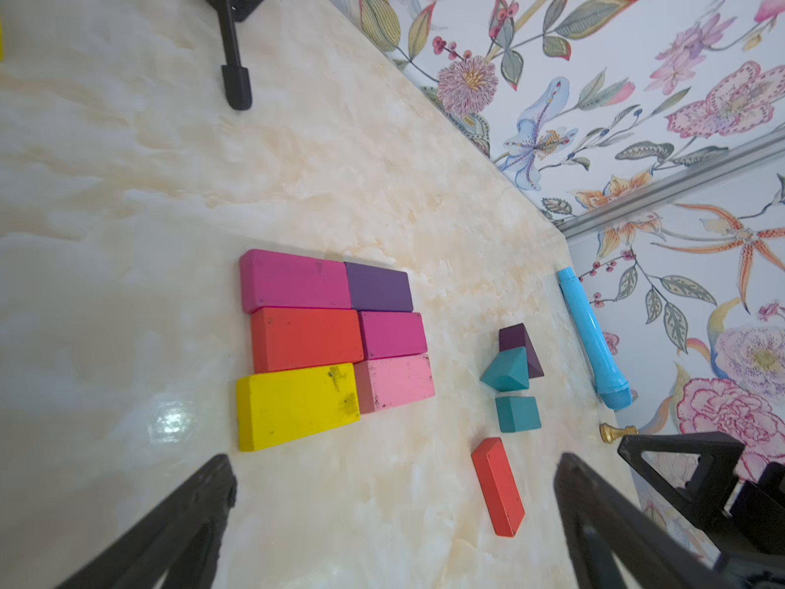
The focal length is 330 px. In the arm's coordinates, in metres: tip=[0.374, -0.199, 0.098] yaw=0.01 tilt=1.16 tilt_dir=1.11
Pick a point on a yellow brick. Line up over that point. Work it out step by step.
Yellow brick: at (291, 403)
Spot straight below the gripper: (254, 473)
Offset right in the picture: about 0.004 m
Offset up in the picture: about 0.028 m
Picture right, in the arm's axes = (cos(yaw), sin(yaw)) = (cos(0.01), sin(0.01)) = (1.000, 0.010)
Picture up, in the arm's axes = (-sin(yaw), cos(yaw)) = (-0.010, 1.000)
Move = offset right * picture right + offset up * picture up = 0.004 * (1.000, 0.010) + 0.028 * (-0.010, 1.000) = (0.004, 0.028) m
New position = tip + move = (0.374, -0.199) + (0.004, 0.028) = (0.378, -0.171) m
Distance to move = sqrt(0.004^2 + 0.028^2) = 0.028 m
Lined up already (within 0.02 m)? 0.028 >= 0.02, so no
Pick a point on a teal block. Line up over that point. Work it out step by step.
Teal block: at (507, 373)
Spot straight below the gripper: (254, 473)
Offset right in the picture: about 0.205 m
Offset up in the picture: about 0.074 m
Picture right, in the arm's axes = (cos(yaw), sin(yaw)) = (cos(0.01), sin(0.01)) = (1.000, 0.010)
Picture up, in the arm's axes = (-sin(yaw), cos(yaw)) = (-0.010, 1.000)
Move = offset right * picture right + offset up * picture up = 0.205 * (1.000, 0.010) + 0.074 * (-0.010, 1.000) = (0.204, 0.076) m
New position = tip + move = (0.374, -0.199) + (0.204, 0.076) = (0.578, -0.123) m
Distance to move = sqrt(0.204^2 + 0.076^2) = 0.218 m
Lined up already (within 0.02 m)? 0.218 >= 0.02, so no
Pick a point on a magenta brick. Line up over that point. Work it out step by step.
Magenta brick: at (281, 279)
Spot straight below the gripper: (254, 473)
Offset right in the picture: about -0.010 m, after correcting for the viewing angle (in raw pixels, the point is right of the landing spot)
Offset up in the picture: about 0.084 m
Picture right, in the arm's axes = (cos(yaw), sin(yaw)) = (cos(0.01), sin(0.01)) = (1.000, 0.010)
Picture up, in the arm's axes = (-sin(yaw), cos(yaw)) = (-0.010, 1.000)
Move = offset right * picture right + offset up * picture up = -0.010 * (1.000, 0.010) + 0.084 * (-0.010, 1.000) = (-0.011, 0.084) m
New position = tip + move = (0.374, -0.199) + (-0.011, 0.084) = (0.363, -0.115) m
Distance to move = sqrt((-0.011)^2 + 0.084^2) = 0.085 m
Lined up already (within 0.02 m)? 0.085 >= 0.02, so no
